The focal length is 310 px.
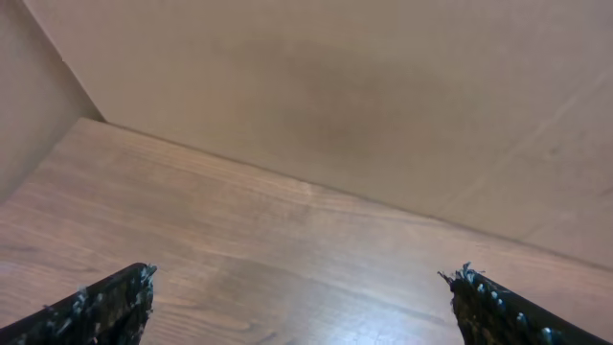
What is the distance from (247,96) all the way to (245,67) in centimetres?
5.2

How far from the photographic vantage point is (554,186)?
41.0 cm

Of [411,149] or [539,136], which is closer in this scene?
[539,136]

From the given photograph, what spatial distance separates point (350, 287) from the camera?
0.496 metres

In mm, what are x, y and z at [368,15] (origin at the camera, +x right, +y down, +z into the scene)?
(58, -150, 296)

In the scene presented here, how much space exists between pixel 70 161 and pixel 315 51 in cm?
52.9

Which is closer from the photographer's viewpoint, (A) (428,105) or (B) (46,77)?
(A) (428,105)

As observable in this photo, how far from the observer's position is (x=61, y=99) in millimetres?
607

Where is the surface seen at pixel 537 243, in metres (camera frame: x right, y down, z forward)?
(0.397, 0.123, 0.532)

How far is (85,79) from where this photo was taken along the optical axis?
0.537 meters

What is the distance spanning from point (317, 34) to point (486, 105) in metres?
0.199

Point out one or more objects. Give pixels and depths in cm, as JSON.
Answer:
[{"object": "beige wall", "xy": [316, 86], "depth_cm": 39.1}]

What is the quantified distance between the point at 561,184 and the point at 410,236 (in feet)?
0.751

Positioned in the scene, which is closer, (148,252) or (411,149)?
(411,149)

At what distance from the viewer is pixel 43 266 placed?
1.593ft

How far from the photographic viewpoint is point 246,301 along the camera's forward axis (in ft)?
1.565

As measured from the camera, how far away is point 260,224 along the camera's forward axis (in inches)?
21.31

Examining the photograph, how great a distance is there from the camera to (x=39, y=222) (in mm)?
521
